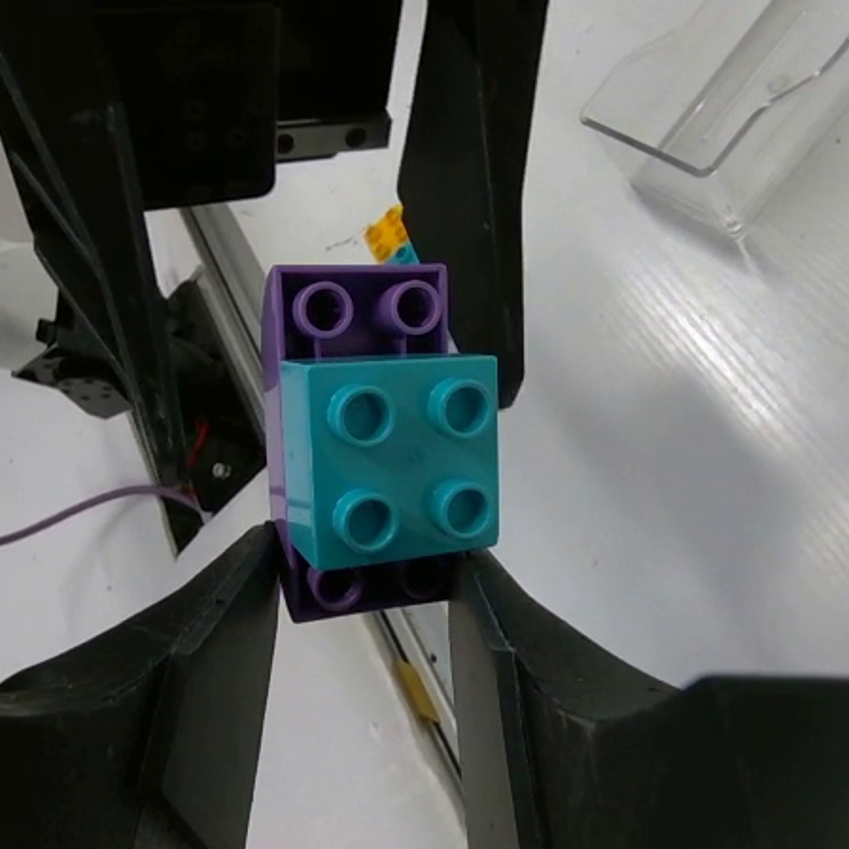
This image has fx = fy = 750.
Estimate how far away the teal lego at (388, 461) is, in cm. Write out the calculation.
Physical size ≈ 3.3 cm
Edges: (286, 467), (496, 455)
Size in the image = sqrt((496 - 286)^2 + (467 - 455)^2) = 210 px
Depth = focal length * physical size / size in the image = 750 * 3.3 / 210 = 11.8 cm
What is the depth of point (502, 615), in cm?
9.7
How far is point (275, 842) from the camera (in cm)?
43.1
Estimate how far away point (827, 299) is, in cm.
33.5
